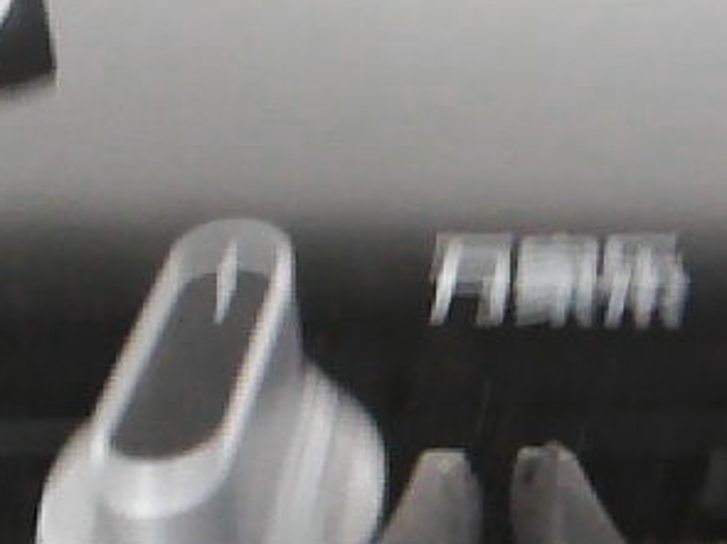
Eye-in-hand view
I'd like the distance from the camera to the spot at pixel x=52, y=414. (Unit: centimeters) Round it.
21 cm

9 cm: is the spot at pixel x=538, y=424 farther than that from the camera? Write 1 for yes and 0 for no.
1

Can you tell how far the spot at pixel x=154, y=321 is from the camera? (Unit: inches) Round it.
6 in

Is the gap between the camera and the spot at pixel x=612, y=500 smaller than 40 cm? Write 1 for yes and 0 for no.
1

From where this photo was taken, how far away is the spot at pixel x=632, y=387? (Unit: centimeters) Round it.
21 cm

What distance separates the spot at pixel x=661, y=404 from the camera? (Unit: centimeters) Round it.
20 cm

